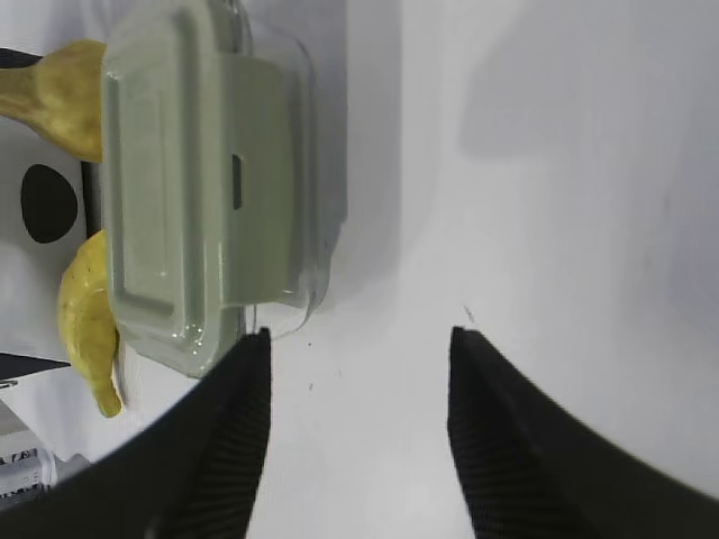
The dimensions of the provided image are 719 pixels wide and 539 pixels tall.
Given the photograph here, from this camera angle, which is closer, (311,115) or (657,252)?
(657,252)

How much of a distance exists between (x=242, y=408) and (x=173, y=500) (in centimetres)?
3.0

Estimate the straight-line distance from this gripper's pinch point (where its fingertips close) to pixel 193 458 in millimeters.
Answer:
53

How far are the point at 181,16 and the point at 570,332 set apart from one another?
0.533ft

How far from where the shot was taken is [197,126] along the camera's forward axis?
18.5cm

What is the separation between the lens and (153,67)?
0.20m

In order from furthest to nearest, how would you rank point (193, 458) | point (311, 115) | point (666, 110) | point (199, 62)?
point (311, 115) → point (199, 62) → point (666, 110) → point (193, 458)

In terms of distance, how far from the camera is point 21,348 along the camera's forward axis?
0.39 meters

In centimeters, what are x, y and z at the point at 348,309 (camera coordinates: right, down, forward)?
(-0.6, 2.6, 23.6)

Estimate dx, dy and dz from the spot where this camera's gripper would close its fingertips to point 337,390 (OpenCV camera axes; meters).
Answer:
(-0.010, 0.037, 0.122)

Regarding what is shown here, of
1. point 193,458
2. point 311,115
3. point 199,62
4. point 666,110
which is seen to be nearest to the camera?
point 193,458

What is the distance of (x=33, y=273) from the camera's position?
0.38 metres

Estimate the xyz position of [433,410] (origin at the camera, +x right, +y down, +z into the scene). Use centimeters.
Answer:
(2.6, 6.0, 20.4)

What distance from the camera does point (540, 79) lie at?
16.9cm

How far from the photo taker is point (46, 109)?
0.30 meters

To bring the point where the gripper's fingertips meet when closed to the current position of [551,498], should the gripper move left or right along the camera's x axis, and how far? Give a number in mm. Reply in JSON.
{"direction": "right", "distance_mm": 23}

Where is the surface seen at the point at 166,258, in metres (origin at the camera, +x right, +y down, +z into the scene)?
(-0.072, 0.004, 0.204)

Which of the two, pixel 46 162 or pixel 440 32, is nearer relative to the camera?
pixel 440 32

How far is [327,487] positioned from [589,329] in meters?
0.15

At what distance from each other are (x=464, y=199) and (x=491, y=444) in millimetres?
114

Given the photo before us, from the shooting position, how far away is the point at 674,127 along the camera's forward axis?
0.469ft

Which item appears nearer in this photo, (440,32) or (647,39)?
(647,39)

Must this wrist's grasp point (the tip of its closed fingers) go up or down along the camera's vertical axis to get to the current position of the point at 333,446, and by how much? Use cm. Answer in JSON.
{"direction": "down", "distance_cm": 6.3}

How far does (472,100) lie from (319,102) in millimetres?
81

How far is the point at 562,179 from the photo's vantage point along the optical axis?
0.17 metres

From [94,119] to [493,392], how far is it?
29.2 centimetres

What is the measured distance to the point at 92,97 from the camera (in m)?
0.30
